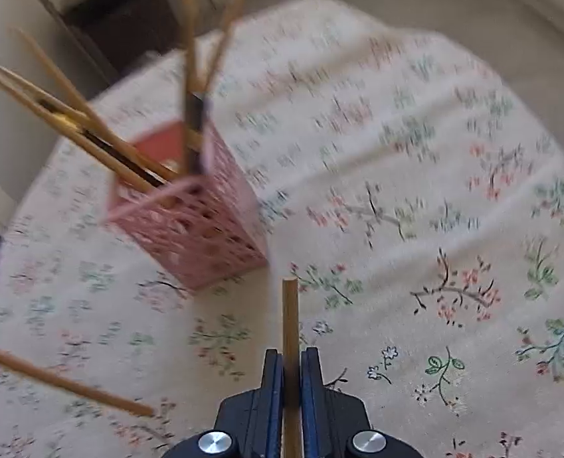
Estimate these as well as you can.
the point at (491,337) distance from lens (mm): 215
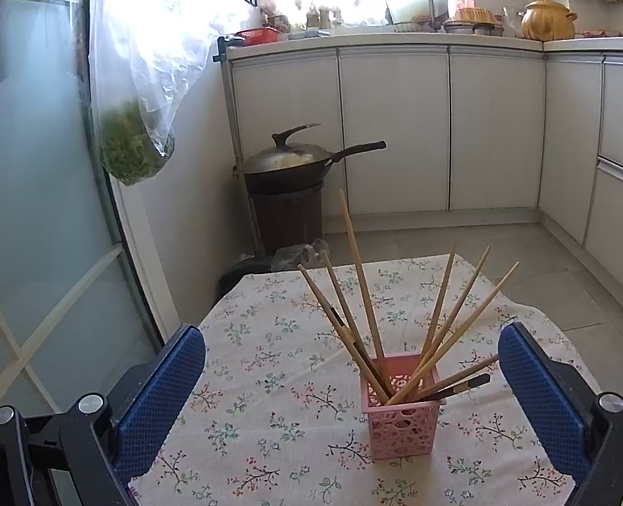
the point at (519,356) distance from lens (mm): 91
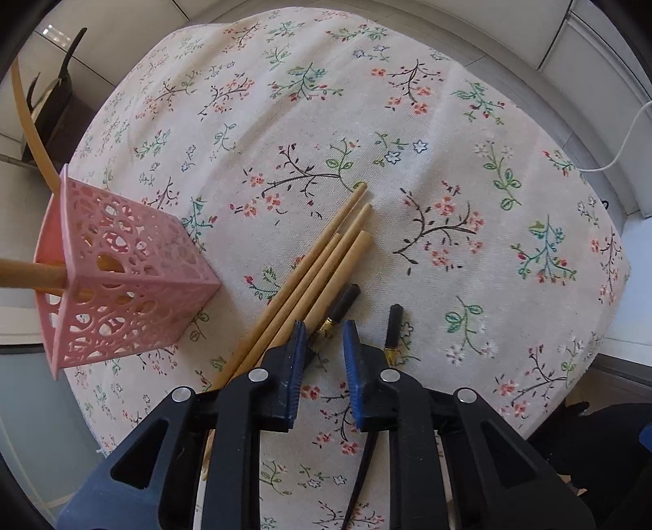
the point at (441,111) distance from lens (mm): 130
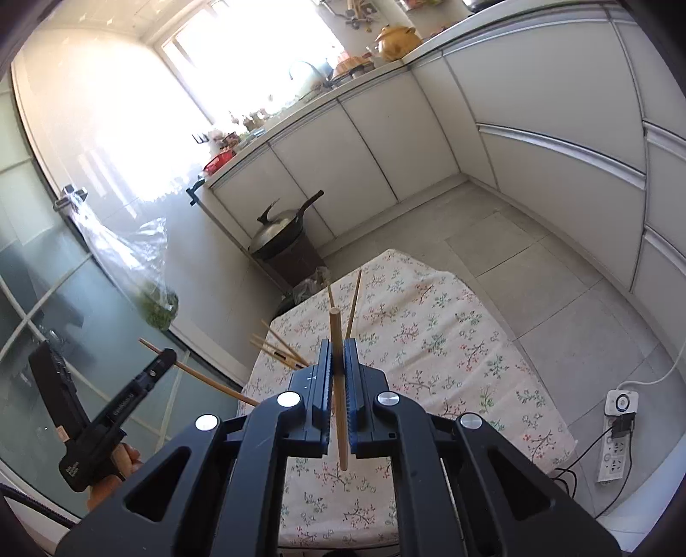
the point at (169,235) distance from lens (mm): 853
